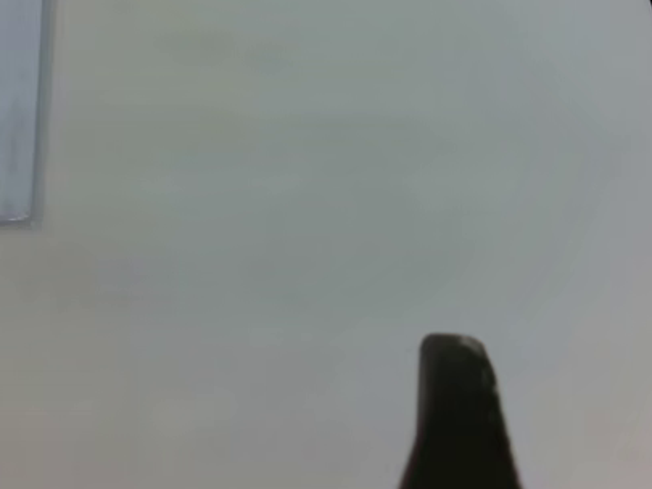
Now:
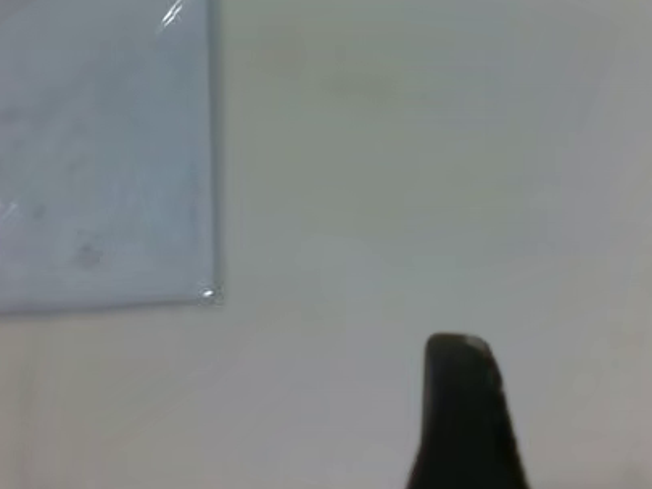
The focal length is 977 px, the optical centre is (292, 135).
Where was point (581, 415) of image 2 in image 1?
[384, 328]
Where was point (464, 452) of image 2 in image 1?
on the gripper
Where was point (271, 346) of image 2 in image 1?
[84, 266]
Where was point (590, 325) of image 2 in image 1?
[393, 249]
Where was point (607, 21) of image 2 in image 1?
[412, 3]
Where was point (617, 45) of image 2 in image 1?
[420, 22]
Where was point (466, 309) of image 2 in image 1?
[279, 234]
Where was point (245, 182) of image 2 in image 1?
[69, 118]
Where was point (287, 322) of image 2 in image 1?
[102, 244]
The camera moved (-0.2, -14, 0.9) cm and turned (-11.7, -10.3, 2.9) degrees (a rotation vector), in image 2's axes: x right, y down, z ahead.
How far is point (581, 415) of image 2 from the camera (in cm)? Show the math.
Match in image 1: (384, 328)
Lens distortion: small
Corrected for the turn = (384, 328) rotated by (11.7, 10.3, -2.9) degrees = (568, 119)
Parallax in y = 119 − 415 = -296 px
Pixels from centre = 119 − 135 = -16 px
Depth = (focal length × move down − pixels from centre × move ahead) / parallax = (977 × (-14) − (-16) × 0.9) / (-296) = (-13678 − (-14.4)) / (-296) = -13663.6 / (-296) = 46.2 cm
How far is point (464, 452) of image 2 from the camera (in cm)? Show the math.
Match in image 1: it moves with the camera, so can't triangulate
Depth by eye ≈ 9.7 cm
